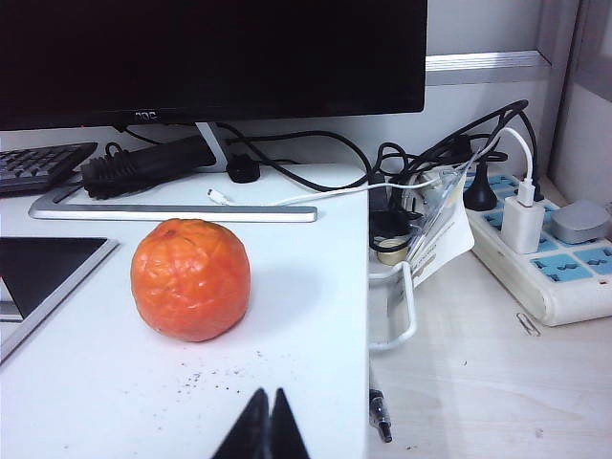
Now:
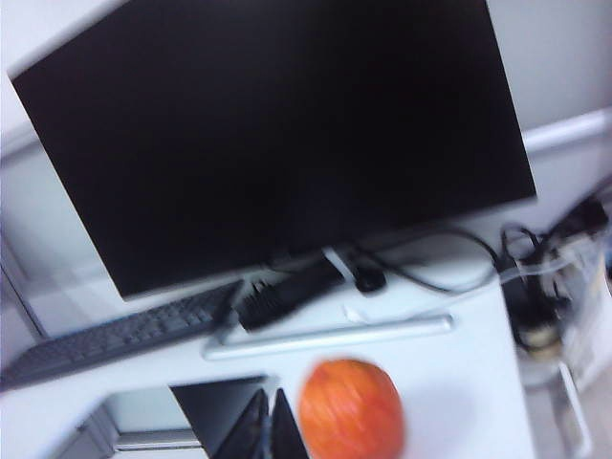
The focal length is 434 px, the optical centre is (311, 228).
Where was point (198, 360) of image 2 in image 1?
[22, 216]
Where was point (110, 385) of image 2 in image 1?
out of view
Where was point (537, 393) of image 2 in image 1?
[377, 289]
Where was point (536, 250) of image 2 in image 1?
[405, 169]
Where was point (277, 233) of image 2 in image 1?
[144, 85]
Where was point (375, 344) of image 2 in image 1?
[234, 225]
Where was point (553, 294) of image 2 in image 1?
[410, 209]
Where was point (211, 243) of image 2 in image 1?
[57, 79]
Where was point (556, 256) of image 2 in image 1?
[420, 177]
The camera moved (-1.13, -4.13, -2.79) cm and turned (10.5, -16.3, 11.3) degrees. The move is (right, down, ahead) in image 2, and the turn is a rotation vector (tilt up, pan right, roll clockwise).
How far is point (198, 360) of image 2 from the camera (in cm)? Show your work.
Same point in image 1: (22, 216)
Lens distortion: small
Corrected for the turn = (22, 216) rotated by (-10.5, 16.3, -11.3) degrees = (181, 332)
Shift in y = 332 - 360 = -28 px
Pixels from centre = 332 - 228 = 104 px
Depth = (focal length × move down - pixels from centre × move ahead) / shift = (434 × (-4.13) - 104 × (-2.79)) / (-28) = (-1792.42 - (-290.16)) / (-28) = -1502.26 / (-28) = 53.7 cm
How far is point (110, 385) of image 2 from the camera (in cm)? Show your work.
Same point in image 1: out of view, so can't triangulate
Depth by eye ≈ 57.2 cm
